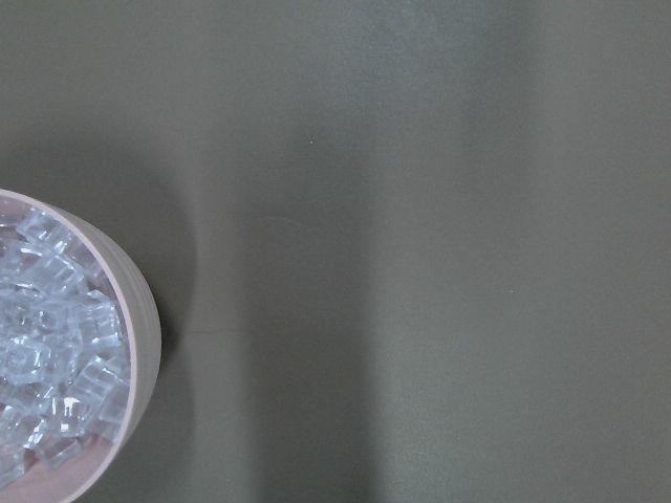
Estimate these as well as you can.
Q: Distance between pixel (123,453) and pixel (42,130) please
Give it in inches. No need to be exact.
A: ~10 in
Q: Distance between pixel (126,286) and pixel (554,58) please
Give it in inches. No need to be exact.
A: ~12 in
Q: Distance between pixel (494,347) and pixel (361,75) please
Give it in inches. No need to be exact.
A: ~8 in
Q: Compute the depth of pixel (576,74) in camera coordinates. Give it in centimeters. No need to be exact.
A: Somewhere near 32 cm.
